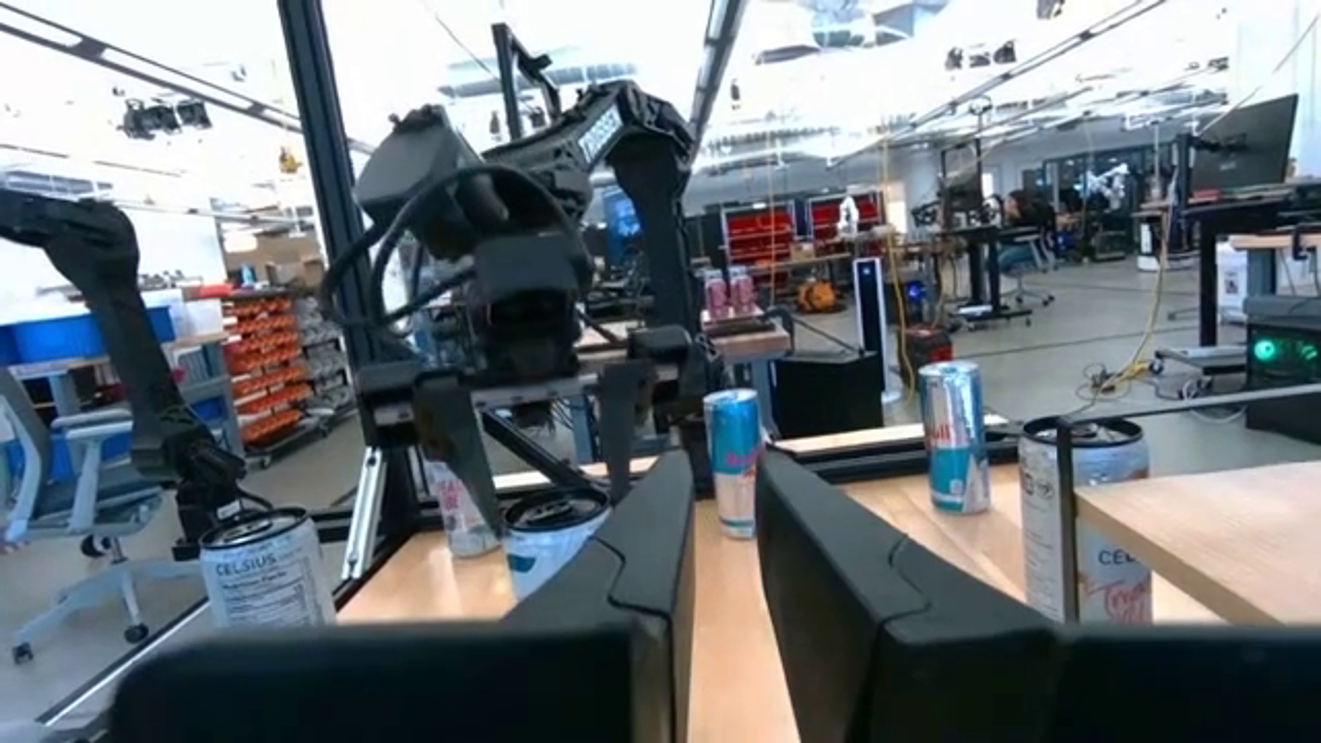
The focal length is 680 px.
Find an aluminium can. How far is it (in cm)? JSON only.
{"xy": [469, 535], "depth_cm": 67.1}
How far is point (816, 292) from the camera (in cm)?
502.9
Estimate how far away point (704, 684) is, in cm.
42.6
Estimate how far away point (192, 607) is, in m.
2.487
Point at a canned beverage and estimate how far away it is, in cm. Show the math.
Position in the image: (952, 378)
Opposite edges: (947, 361), (961, 511)
Apparent span = sqrt((961 - 947)**2 + (511 - 361)**2) = 151 px
True span ~ 13.8 cm
Distance from the camera = focal length * true span / apparent span = 680 * 13.8 / 151 = 62.1 cm
